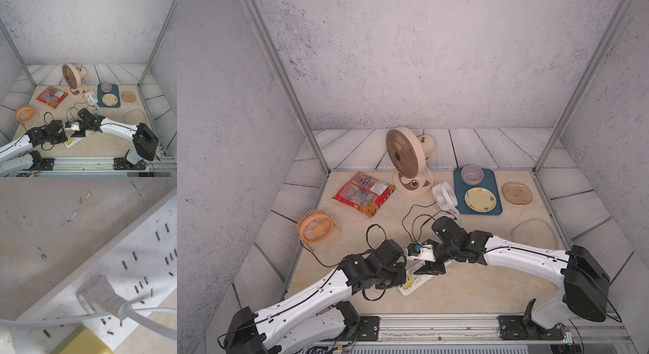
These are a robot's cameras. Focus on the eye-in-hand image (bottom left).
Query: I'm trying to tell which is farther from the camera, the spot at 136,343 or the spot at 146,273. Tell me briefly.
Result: My answer is the spot at 136,343.
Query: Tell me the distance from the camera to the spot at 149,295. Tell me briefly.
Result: Maybe 17.3 centimeters.
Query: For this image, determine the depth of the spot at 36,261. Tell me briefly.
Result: The camera is 14.6 centimeters from the spot at 36,261.
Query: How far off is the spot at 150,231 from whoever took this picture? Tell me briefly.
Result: Its depth is about 16.6 centimeters.
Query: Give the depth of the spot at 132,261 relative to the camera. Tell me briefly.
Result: About 16.1 centimeters.
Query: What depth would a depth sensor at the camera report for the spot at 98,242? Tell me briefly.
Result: Roughly 16.6 centimeters from the viewpoint.
